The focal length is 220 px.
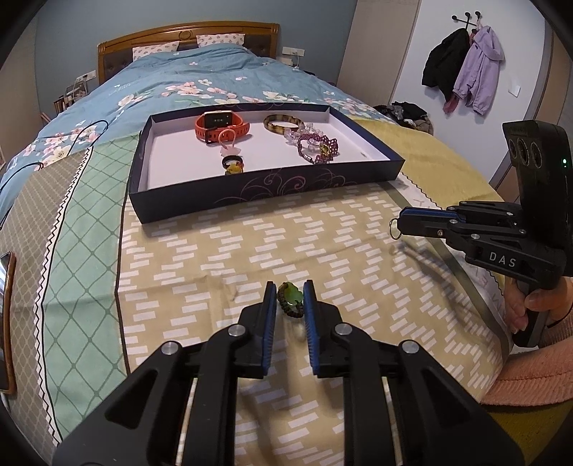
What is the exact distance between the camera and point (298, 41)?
5.619 feet

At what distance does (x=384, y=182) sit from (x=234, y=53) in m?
1.83

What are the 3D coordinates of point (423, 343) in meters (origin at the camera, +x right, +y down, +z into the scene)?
(0.099, 0.082, 0.123)

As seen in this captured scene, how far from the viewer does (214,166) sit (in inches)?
8.52

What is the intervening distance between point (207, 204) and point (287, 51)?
2.48 m

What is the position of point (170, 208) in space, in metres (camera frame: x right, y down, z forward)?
(-0.093, -0.018, 0.157)

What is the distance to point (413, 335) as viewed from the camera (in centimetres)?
12.8

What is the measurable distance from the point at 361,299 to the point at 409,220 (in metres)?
0.08

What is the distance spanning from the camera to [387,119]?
79.0 cm

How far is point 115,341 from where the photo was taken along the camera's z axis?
9.1cm

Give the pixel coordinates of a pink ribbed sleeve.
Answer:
(529,380)

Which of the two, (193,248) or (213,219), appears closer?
(193,248)

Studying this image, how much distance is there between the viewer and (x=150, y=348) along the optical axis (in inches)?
3.80

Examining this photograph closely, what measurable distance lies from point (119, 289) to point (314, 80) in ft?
4.45

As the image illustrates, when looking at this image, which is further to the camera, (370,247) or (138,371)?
(370,247)

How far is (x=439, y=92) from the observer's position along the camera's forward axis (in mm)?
1176

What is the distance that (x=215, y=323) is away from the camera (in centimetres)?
11.7

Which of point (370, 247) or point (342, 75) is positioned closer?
point (370, 247)
